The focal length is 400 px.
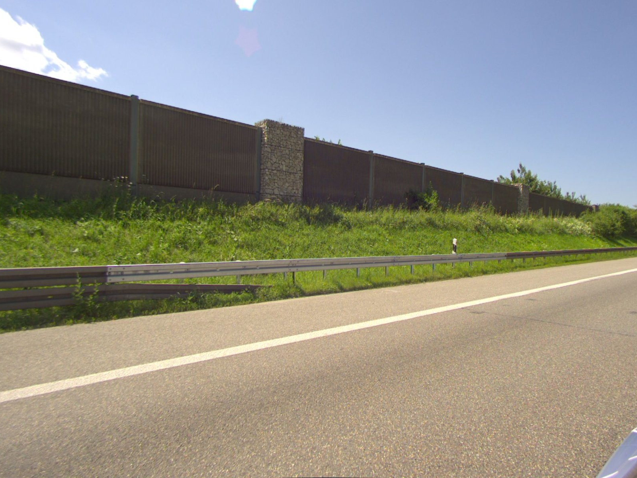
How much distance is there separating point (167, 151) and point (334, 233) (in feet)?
23.1

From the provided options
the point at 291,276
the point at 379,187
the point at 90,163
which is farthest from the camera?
the point at 379,187

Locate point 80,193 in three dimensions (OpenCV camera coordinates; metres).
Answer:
(-7.32, -1.35, 12.32)

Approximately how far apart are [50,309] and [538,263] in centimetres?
1997

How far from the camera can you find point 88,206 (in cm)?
1166

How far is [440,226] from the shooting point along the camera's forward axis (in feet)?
72.4

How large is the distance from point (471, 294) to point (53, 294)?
8.90m

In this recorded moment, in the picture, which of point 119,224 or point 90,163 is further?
point 90,163

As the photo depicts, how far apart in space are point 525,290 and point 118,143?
1319cm

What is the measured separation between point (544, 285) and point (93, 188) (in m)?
14.2

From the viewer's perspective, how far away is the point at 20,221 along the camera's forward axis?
9.97m

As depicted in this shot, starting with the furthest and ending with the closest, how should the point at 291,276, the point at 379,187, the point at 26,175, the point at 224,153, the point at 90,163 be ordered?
the point at 379,187 → the point at 224,153 → the point at 90,163 → the point at 26,175 → the point at 291,276

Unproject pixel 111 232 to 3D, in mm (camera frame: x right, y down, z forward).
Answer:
(-5743, -173, 11113)

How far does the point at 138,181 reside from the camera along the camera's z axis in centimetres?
1361

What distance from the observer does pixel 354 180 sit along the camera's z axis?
2061 cm

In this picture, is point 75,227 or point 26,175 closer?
point 75,227

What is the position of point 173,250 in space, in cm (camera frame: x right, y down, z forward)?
(-422, 32, 1163)

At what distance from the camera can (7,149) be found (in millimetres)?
11171

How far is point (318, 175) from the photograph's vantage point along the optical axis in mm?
18942

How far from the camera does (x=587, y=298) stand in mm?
9323

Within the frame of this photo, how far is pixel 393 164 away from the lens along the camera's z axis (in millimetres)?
22693

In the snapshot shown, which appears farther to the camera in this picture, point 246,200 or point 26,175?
point 246,200

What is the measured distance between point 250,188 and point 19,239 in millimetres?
8413
